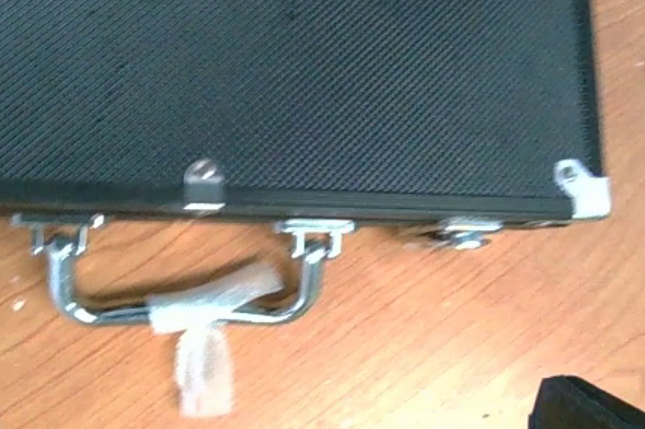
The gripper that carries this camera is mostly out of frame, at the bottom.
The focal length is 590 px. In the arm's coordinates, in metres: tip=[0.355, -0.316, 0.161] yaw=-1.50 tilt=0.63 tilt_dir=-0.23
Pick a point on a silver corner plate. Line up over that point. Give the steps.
Silver corner plate: at (589, 193)
Going straight down, the gripper lands at: (185, 346)
Error right in the image: about 0.139 m
Error up in the image: about 0.055 m
Image right, in the arm's axes = (cos(yaw), sin(yaw)) = (cos(-1.50), sin(-1.50)) = (0.071, -0.997)
Image up, in the arm's axes = (-sin(yaw), cos(yaw)) = (0.997, 0.071)
Move = error right * image right + error up * image up = 0.139 * (0.071, -0.997) + 0.055 * (0.997, 0.071) = (0.065, -0.135) m
Target = tip + move = (0.355, -0.316) + (0.065, -0.135) = (0.420, -0.451) m
Distance to move = sqrt(0.065^2 + (-0.135)^2) = 0.150 m
Lined up already (within 0.02 m)? 0.150 >= 0.02, so no
